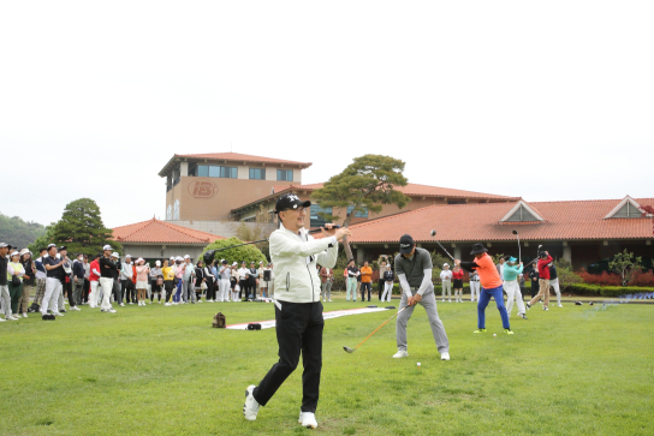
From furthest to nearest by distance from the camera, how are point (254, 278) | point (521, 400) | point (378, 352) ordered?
point (254, 278)
point (378, 352)
point (521, 400)

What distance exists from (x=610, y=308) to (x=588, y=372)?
16.2 meters

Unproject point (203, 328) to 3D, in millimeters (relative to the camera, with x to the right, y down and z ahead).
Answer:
(-2953, 2653, 13772)

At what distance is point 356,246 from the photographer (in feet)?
144

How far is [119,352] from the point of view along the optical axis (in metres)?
9.54

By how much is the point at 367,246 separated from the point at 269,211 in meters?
16.1

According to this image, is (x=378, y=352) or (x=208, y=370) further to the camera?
(x=378, y=352)

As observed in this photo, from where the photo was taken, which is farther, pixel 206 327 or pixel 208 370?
pixel 206 327

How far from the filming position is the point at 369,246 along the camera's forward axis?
143 ft

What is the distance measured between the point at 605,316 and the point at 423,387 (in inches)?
513

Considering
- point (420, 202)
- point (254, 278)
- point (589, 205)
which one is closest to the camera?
point (254, 278)

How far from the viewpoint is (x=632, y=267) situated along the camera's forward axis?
109ft

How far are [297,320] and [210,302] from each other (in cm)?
2134

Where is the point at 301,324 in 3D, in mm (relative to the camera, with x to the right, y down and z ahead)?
(-241, 997, 5336)

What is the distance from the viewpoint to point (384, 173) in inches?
1909

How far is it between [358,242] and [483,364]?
108 ft

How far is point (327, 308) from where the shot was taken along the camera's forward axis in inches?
855

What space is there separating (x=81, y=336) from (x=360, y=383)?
23.0 ft

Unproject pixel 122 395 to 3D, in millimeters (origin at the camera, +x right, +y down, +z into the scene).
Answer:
(-2336, 2029, 6558)

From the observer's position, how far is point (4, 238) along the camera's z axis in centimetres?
7374

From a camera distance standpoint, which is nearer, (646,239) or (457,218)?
(646,239)

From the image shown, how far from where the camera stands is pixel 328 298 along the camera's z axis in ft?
89.3

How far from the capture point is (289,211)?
5.49m
